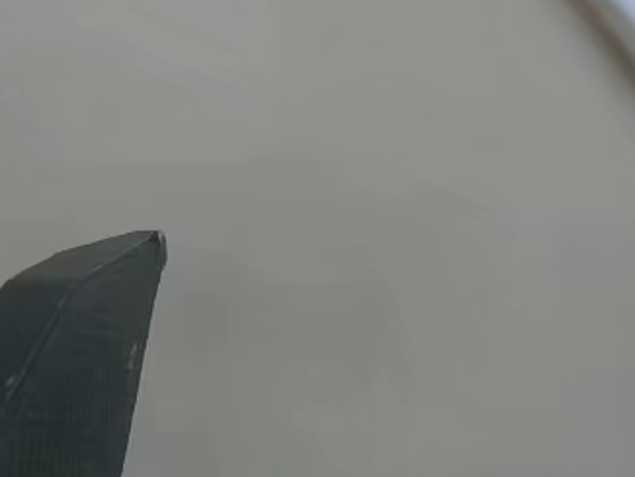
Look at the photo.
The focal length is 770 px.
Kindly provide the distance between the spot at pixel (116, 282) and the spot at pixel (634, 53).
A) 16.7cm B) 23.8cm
A)
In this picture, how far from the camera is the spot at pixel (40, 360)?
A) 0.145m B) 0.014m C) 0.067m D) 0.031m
C)
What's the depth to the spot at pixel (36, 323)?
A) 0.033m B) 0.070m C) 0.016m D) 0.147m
B)
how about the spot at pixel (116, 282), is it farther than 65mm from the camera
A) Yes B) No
A)
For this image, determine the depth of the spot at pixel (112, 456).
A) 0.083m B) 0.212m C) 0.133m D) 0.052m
A)
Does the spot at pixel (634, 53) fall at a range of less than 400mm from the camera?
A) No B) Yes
B)
